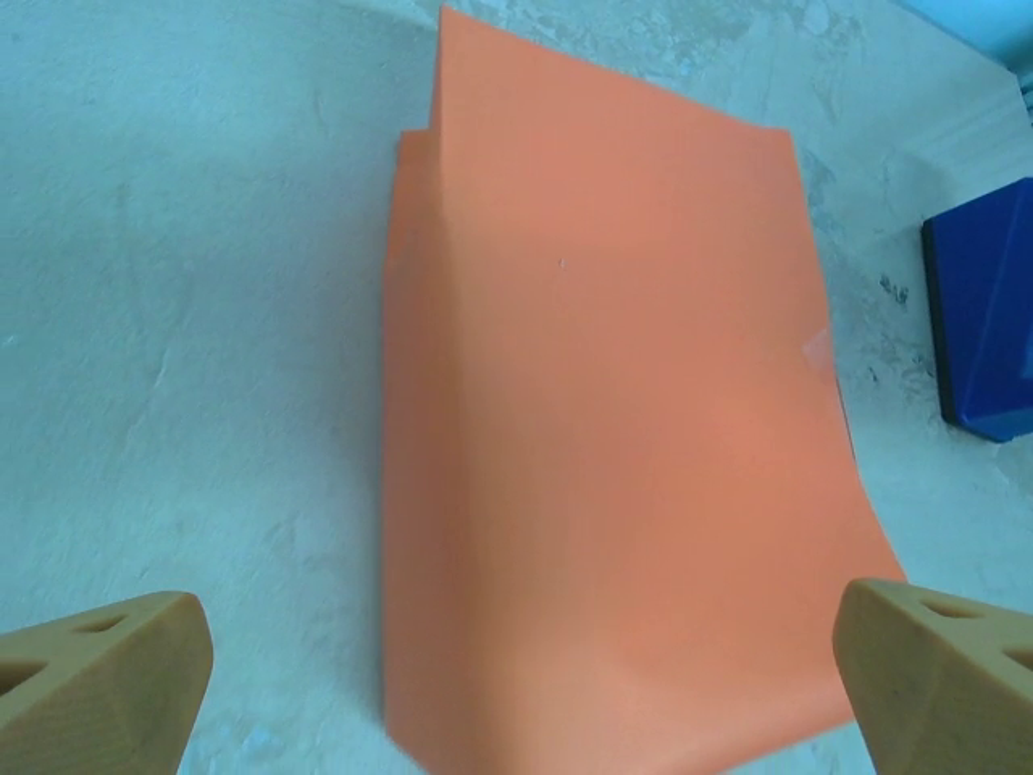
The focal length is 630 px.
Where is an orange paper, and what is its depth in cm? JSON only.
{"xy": [630, 520], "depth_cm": 16.0}
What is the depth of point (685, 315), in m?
0.19
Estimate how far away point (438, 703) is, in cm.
15.5
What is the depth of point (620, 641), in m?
0.15
